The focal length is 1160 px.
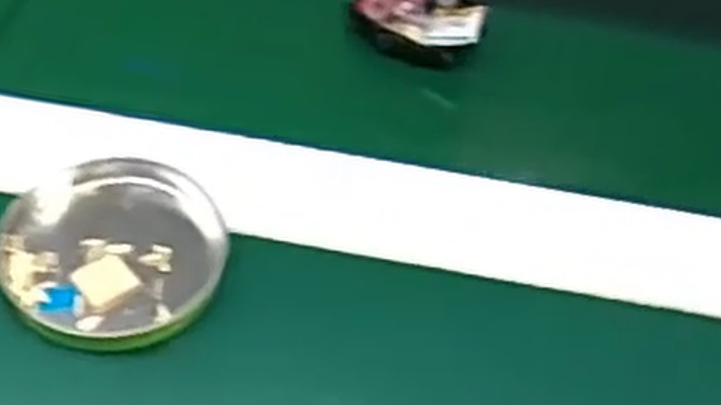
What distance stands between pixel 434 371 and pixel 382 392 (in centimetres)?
1.8

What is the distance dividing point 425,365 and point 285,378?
0.042 meters

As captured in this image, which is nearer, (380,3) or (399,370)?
(399,370)

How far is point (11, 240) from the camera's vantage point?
35.2 centimetres

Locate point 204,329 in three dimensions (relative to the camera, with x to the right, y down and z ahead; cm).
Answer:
(-4.6, 3.8, 34.6)

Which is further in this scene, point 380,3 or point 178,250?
point 380,3

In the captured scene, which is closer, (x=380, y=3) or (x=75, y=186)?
(x=75, y=186)

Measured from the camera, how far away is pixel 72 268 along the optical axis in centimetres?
35.0

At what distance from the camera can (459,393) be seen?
33.7 centimetres

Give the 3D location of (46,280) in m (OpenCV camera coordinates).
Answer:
(-0.094, 0.023, 0.346)

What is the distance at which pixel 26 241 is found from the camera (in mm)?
352

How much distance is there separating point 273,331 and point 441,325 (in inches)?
2.02

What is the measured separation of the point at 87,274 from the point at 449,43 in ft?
0.515

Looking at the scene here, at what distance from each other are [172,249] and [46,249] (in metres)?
0.038

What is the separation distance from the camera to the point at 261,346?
0.344 meters

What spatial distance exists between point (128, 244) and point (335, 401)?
8.1cm

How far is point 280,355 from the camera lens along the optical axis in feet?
1.122

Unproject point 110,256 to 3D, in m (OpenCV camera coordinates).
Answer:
(-0.076, 0.017, 0.354)

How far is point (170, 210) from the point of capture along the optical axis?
1.208 ft

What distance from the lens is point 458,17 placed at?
0.428 metres

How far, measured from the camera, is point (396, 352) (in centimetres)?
34.7
